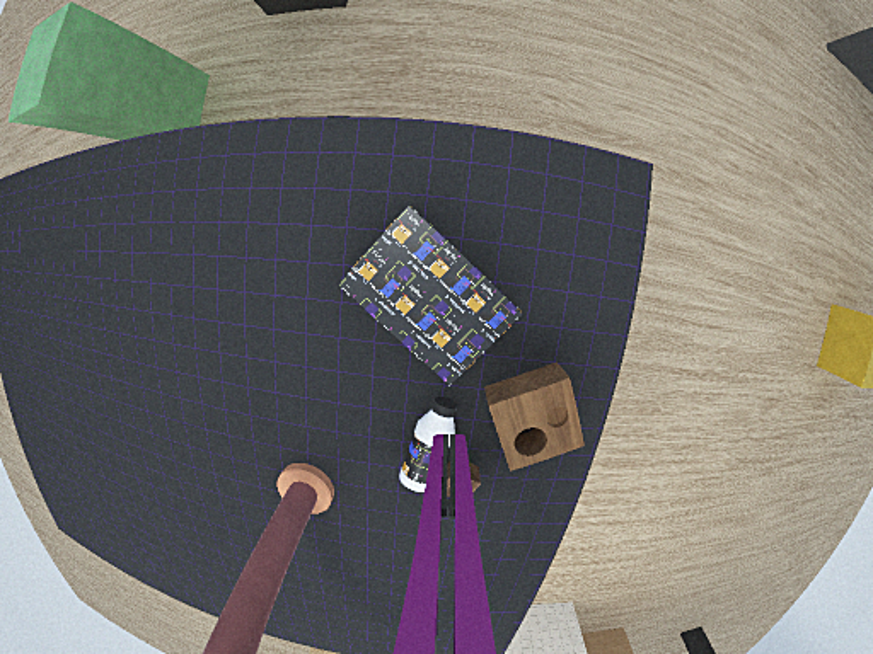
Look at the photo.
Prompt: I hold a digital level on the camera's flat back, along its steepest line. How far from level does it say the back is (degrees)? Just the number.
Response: 14

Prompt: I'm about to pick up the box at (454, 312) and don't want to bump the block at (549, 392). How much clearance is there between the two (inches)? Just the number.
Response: 1.8

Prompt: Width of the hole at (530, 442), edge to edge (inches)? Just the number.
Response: 1.6

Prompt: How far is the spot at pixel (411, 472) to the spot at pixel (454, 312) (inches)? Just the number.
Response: 8.5

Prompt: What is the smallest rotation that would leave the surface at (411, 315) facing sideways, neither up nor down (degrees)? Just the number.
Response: 90

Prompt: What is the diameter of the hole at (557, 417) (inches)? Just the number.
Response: 1.1

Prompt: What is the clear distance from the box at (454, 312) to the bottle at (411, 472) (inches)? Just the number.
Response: 1.1

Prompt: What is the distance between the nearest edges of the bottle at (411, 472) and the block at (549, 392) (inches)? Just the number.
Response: 1.5

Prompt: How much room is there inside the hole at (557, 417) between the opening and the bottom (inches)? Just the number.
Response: 0.3

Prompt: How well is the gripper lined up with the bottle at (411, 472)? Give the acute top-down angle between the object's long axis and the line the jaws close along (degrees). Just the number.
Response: 72

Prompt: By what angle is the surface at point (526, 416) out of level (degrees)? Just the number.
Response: 0

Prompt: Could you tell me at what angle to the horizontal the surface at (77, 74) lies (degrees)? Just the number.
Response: 90

